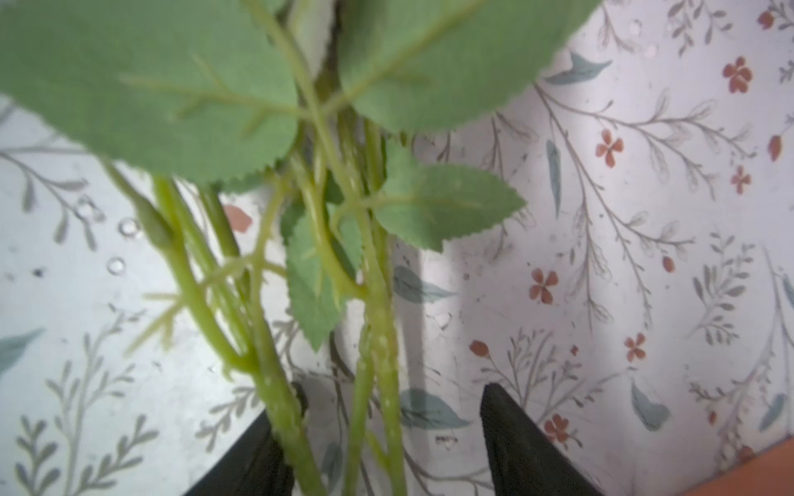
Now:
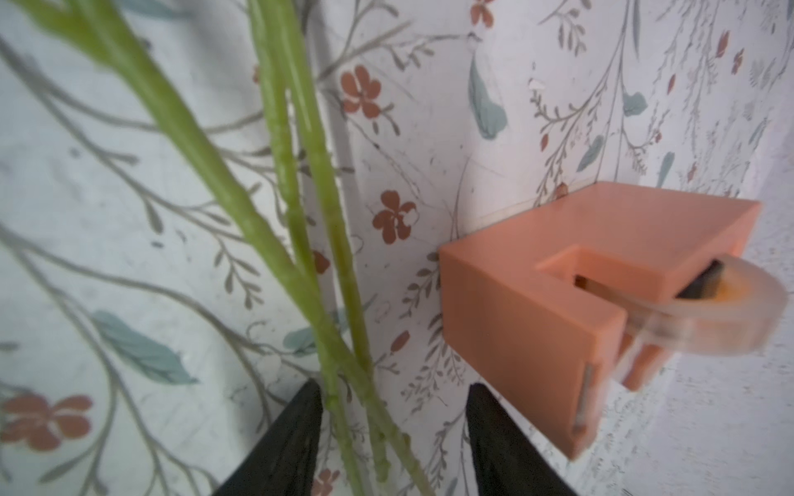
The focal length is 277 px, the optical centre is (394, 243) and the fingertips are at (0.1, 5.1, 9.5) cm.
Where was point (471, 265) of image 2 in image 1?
out of view
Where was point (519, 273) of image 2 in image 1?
out of view
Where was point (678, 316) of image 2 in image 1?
out of view
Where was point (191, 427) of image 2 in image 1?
out of view
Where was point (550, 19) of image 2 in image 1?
[696, 331]
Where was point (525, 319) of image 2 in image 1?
out of view
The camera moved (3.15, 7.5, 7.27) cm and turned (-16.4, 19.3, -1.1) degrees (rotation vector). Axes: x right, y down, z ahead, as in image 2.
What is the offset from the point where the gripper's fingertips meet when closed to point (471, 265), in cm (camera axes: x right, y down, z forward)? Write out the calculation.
Match in image 1: out of view, so can't triangulate
Estimated depth ≈ 9.2 cm
Right of the camera = (x - centre x) * depth / focal length = (471 - 394) * 9.2 / 277 = 2.6 cm
Down from the camera = (y - centre y) * depth / focal length = (265 - 243) * 9.2 / 277 = 0.7 cm
Offset = (right, down, depth) - fingertips = (2.6, 0.7, 9.2) - (0.1, 5.1, 9.5) = (2.5, -4.4, -0.3) cm
Between the fingers? no
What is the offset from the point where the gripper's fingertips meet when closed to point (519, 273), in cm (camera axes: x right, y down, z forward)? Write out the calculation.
Match in image 1: out of view, so can't triangulate
Estimated depth ≈ 8.4 cm
Right of the camera = (x - centre x) * depth / focal length = (519 - 394) * 8.4 / 277 = 3.8 cm
Down from the camera = (y - centre y) * depth / focal length = (273 - 243) * 8.4 / 277 = 0.9 cm
Offset = (right, down, depth) - fingertips = (3.8, 0.9, 8.4) - (0.1, 5.1, 9.5) = (3.7, -4.2, -1.1) cm
Between the fingers? no
